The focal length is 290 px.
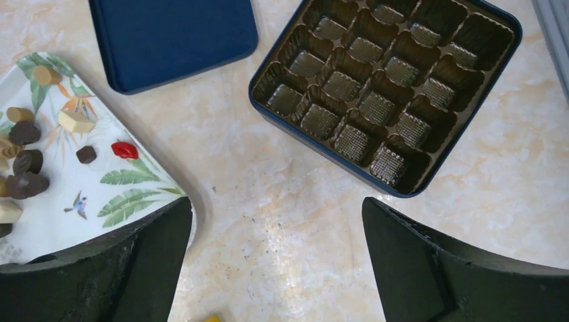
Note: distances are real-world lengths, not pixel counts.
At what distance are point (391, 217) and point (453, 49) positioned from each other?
0.266 metres

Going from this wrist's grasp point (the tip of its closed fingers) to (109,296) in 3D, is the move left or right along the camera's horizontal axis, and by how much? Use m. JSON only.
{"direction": "left", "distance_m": 0.043}

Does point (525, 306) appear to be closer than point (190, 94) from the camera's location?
Yes

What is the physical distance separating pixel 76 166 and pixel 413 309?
0.385 metres

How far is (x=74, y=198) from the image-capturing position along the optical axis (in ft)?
1.111

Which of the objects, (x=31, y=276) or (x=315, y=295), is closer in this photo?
(x=31, y=276)

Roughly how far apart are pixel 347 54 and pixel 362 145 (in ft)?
0.308

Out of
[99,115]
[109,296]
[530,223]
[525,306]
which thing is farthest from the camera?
[99,115]

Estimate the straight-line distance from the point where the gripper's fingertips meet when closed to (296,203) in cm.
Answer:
16.8

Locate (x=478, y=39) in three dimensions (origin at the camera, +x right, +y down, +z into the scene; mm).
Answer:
(183, -116, 271)

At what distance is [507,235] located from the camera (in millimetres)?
287

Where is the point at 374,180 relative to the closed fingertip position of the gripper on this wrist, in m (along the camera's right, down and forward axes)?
(0.080, -0.006, 0.098)

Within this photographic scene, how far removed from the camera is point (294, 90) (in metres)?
0.313

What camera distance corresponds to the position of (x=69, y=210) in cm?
33.8

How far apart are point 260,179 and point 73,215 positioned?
22.7 centimetres

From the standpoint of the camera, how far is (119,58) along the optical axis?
13.67 inches

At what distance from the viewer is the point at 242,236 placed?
12.59 inches

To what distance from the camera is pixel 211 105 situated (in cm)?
33.3

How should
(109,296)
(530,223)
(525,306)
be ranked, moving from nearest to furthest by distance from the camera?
(525,306) → (109,296) → (530,223)

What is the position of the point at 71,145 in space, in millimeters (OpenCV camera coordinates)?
(-256, -20, 345)

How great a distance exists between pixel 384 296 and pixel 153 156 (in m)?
0.300

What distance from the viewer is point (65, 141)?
34.6 centimetres

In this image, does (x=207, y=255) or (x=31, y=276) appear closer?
(x=31, y=276)

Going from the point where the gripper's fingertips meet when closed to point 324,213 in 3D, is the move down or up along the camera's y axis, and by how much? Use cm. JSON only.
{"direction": "down", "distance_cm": 3.4}

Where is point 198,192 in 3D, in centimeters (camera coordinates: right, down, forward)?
(-9.8, 3.4, 32.8)

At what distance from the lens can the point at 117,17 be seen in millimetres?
352

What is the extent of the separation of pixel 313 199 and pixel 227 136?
0.119m
